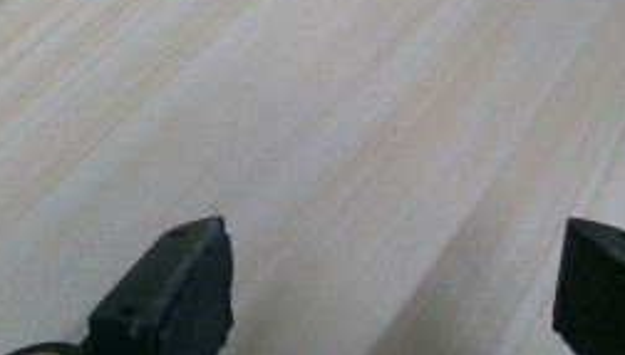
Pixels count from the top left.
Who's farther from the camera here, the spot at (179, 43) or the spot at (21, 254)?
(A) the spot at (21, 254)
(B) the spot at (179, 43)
(B) the spot at (179, 43)
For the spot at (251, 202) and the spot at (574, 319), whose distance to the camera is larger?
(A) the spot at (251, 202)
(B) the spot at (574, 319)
(A) the spot at (251, 202)
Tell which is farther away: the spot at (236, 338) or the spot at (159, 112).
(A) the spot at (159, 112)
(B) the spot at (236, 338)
(A) the spot at (159, 112)
